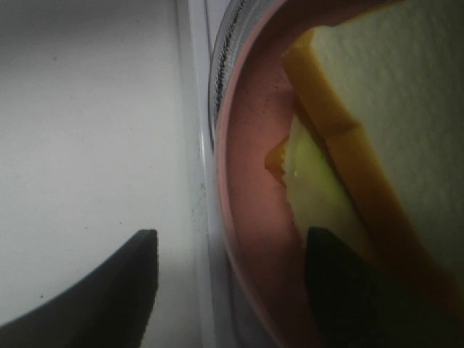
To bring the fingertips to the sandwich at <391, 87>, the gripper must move 60 mm right, 49 mm up and 35 mm forward.
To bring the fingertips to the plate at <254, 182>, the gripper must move 10 mm right, 7 mm up and 43 mm forward.
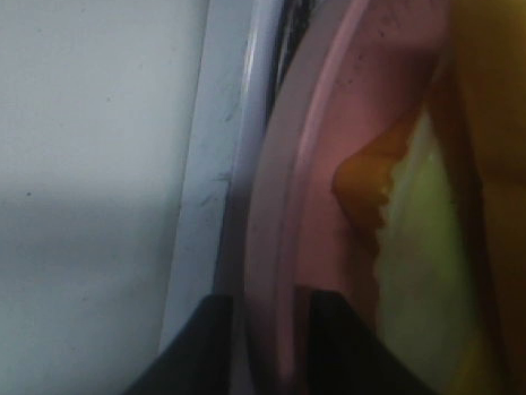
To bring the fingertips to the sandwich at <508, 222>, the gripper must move 48 mm right, 25 mm up and 2 mm forward.
